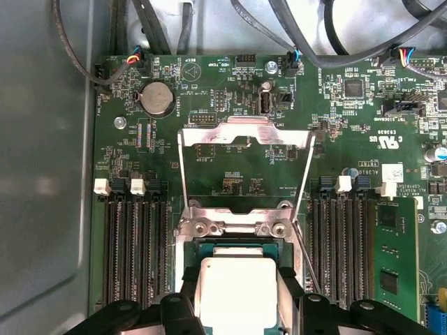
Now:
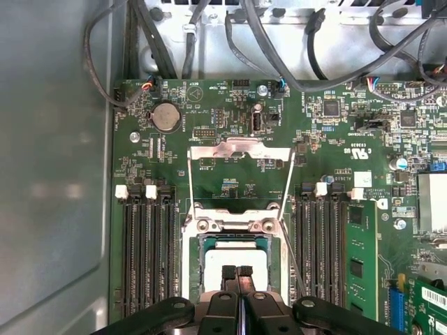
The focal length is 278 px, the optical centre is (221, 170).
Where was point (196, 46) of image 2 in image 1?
[194, 19]
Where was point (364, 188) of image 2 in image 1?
[396, 184]
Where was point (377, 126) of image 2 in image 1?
[411, 108]
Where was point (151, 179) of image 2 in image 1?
[140, 173]
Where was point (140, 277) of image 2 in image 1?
[125, 289]
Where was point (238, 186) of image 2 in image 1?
[242, 181]
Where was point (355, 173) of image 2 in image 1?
[383, 166]
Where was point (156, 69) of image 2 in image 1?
[147, 45]
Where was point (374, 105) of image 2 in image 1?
[406, 84]
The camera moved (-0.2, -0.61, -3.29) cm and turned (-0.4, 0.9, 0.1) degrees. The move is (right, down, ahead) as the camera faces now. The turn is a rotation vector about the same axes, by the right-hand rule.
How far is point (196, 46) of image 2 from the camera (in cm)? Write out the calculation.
Match in image 1: (194, 19)
Lens distortion: small
With the camera's turn undone = (194, 19) rotated by (0.4, -0.9, -0.1) degrees = (189, 16)
Shift in y = 16 - 46 = -30 px
Pixels from centre = 16 - 170 = -154 px
Depth = (focal length * move down - pixels from centre * move ahead) / shift = (278 * (-0.61) - (-154) * (-3.29)) / (-30) = (-169.58 - 506.66) / (-30) = -676.24 / (-30) = 22.5 cm
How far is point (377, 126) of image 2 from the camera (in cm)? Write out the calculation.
Match in image 1: (411, 108)
Lens distortion: small
With the camera's turn undone = (411, 108) rotated by (0.4, -0.9, -0.1) degrees = (405, 106)
Shift in x = 405 - 377 = 28 px
Pixels from centre = 405 - 221 = 184 px
Depth = (focal length * move right - pixels from centre * move ahead) / shift = (278 * (-0.2) - 184 * (-3.29)) / 28 = (-55.6 - (-605.36)) / 28 = 549.76 / 28 = 19.6 cm
